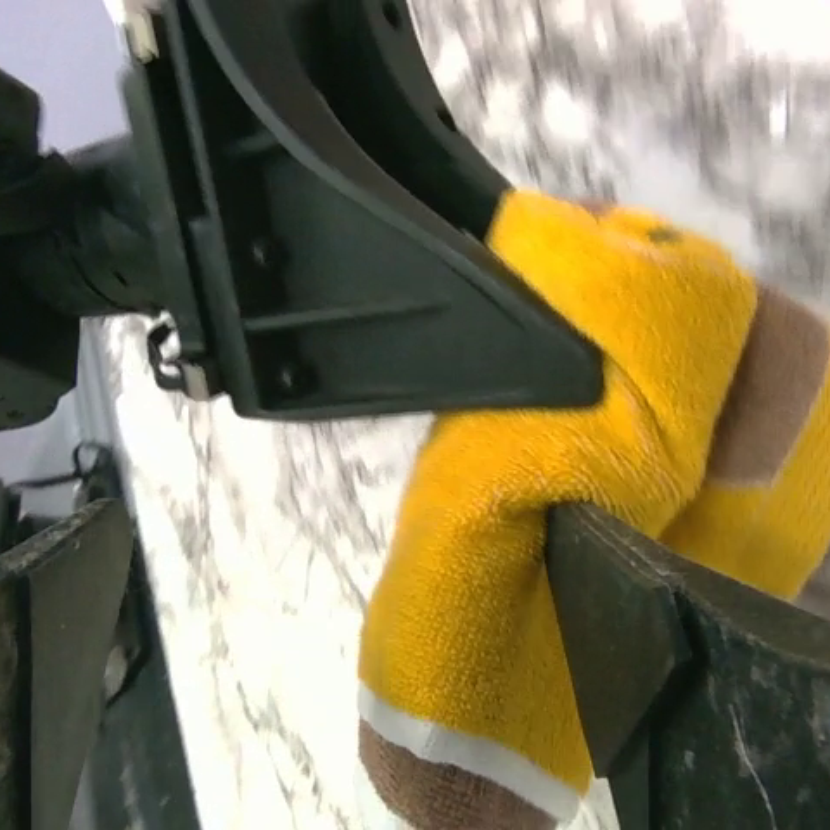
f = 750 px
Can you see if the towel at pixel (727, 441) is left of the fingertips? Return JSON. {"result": false}
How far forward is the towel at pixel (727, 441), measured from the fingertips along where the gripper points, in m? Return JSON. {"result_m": 0.007}
